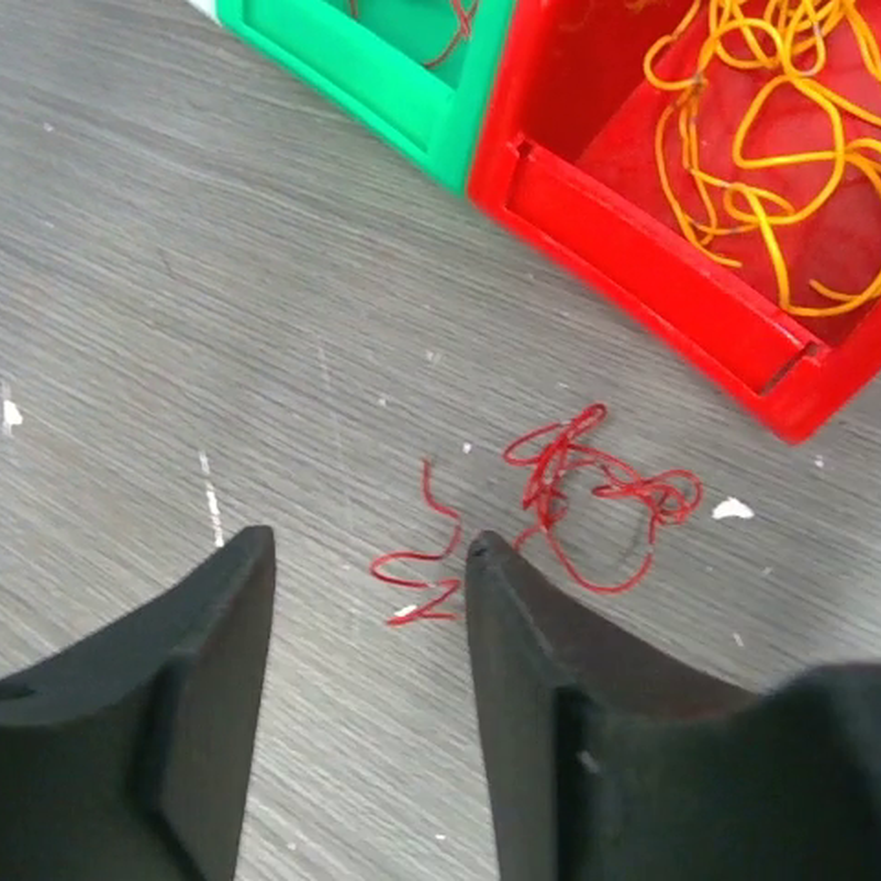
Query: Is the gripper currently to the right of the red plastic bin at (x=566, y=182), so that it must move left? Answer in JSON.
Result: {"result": false}
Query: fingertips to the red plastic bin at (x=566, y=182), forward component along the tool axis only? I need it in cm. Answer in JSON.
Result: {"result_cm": 11.1}
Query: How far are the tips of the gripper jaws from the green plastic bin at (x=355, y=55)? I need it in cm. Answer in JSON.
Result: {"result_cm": 17.2}
